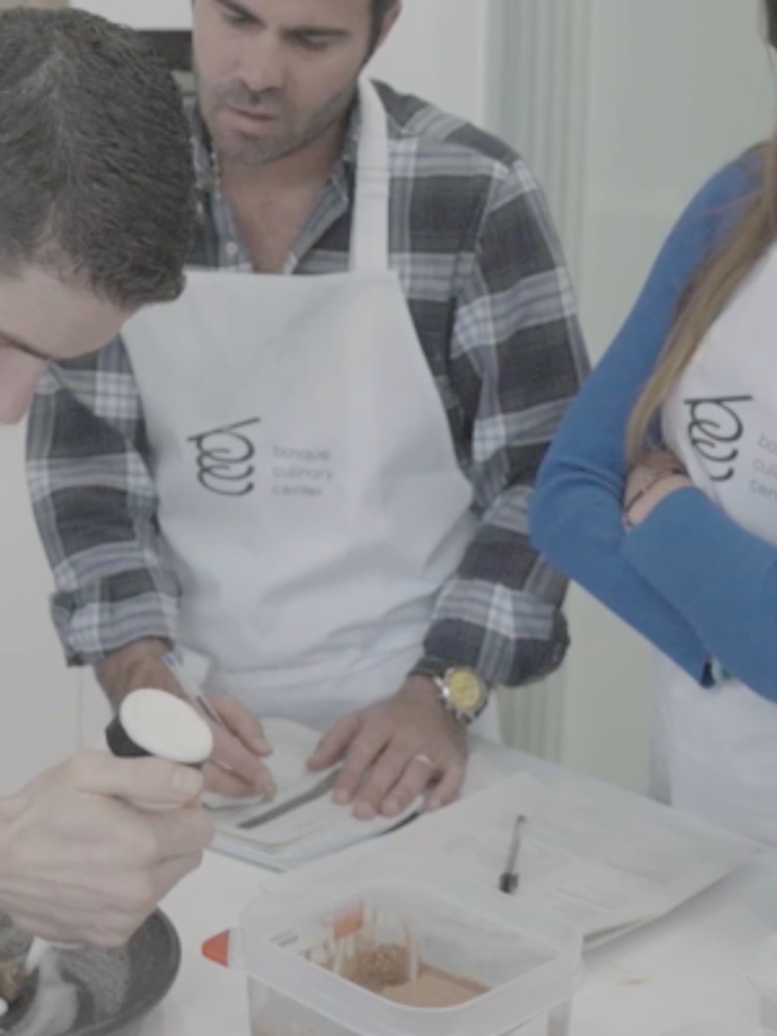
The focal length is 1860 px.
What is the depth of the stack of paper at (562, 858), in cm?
149.1
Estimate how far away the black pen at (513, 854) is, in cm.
143.6
